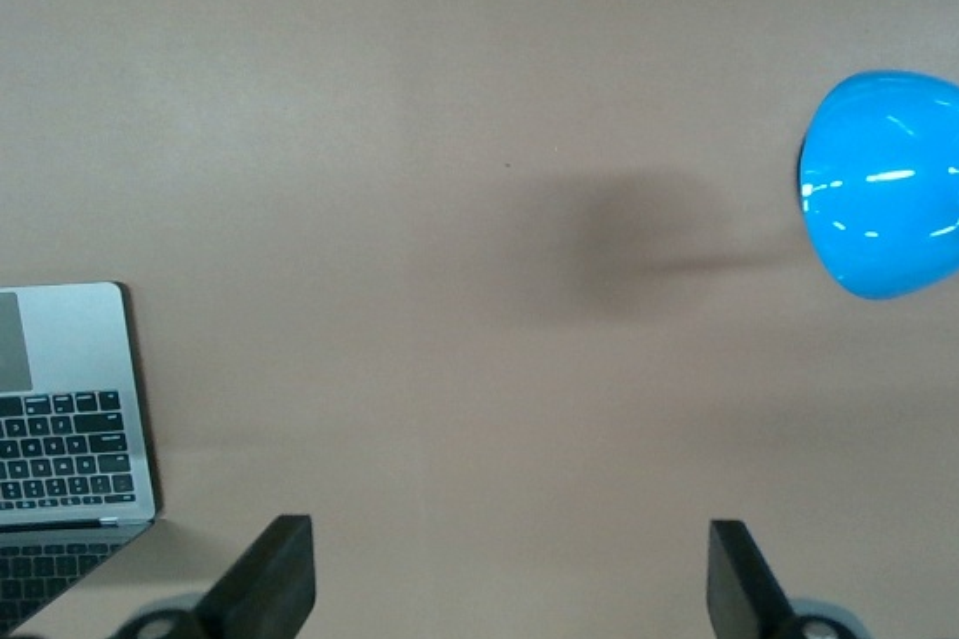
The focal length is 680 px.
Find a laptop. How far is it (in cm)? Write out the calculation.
Position in the image: (79, 493)
Opposite edges: (79, 284), (79, 578)
Span in pixels = 578 − 284 = 294 px
Actual span ≈ 23.0 cm
Depth = focal length × actual span ÷ span in pixels = 680 × 23.0 ÷ 294 = 53.2 cm
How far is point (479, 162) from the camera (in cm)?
55.3
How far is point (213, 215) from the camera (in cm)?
55.4
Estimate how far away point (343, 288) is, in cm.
56.5
